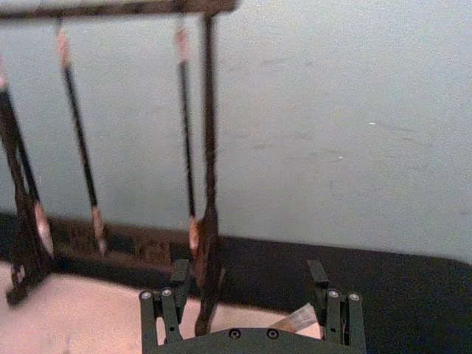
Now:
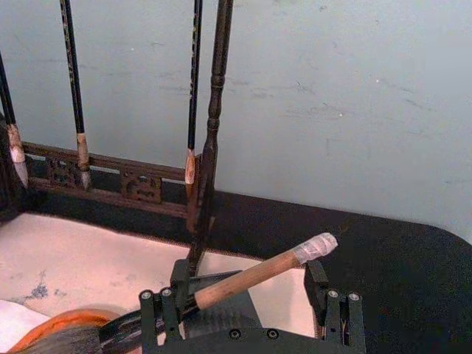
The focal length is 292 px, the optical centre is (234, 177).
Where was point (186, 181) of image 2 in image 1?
[192, 246]
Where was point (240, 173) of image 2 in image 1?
[250, 218]
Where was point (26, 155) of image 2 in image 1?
[51, 226]
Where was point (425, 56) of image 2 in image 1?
[416, 96]
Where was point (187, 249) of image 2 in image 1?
[199, 306]
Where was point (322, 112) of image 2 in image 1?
[322, 156]
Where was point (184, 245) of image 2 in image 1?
[197, 300]
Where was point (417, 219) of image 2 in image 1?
[434, 251]
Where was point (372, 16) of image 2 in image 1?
[358, 65]
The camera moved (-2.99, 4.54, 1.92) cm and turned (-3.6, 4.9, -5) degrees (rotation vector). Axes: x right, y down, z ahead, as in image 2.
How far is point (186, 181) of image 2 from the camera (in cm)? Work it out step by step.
In image 1: (192, 246)
Lens distortion: small
Without the rotation = (192, 246) rotated by (3.6, -4.9, 5) degrees = (162, 223)
Parallax in y = 223 - 181 = 42 px
Pixels from centre = 223 - 177 = 46 px
Depth = (focal length * move down - pixels from centre * move ahead) / parallax = (292 * 4.54 - 46 * 1.92) / 42 = (1325.68 - 88.32) / 42 = 1237.36 / 42 = 29.5 cm
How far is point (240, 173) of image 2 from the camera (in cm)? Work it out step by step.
In image 1: (250, 218)
Lens distortion: small
Without the rotation = (250, 218) rotated by (3.6, -4.9, 5) degrees = (222, 200)
Parallax in y = 200 - 173 = 27 px
Pixels from centre = 200 - 177 = 23 px
Depth = (focal length * move down - pixels from centre * move ahead) / parallax = (292 * 4.54 - 23 * 1.92) / 27 = (1325.68 - 44.16) / 27 = 1281.52 / 27 = 47.5 cm
